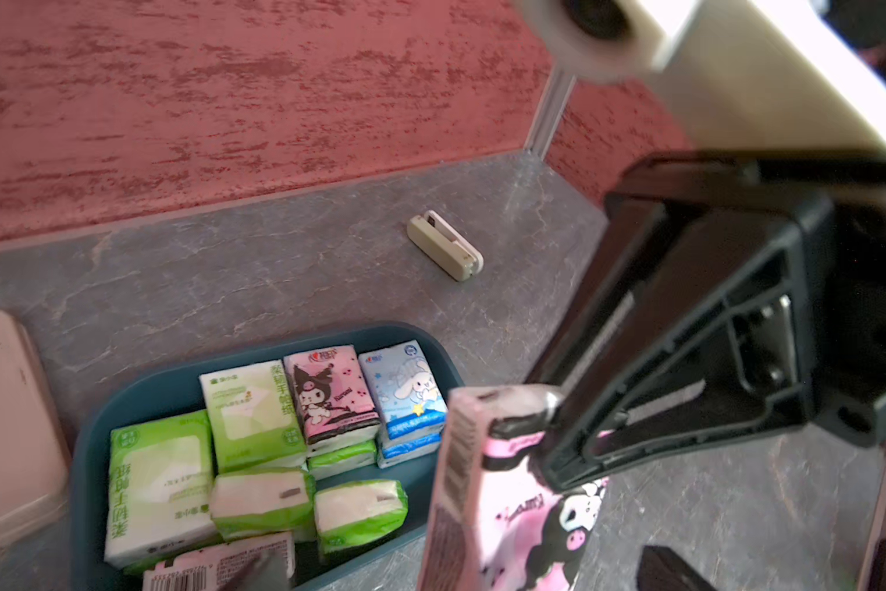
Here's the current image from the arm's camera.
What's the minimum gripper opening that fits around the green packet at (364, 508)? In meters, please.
0.037
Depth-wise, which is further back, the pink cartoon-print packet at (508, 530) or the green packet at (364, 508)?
green packet
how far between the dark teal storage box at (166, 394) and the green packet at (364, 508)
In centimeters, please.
16.2
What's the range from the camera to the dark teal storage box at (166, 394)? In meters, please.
0.273
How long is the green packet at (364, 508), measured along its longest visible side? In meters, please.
0.054
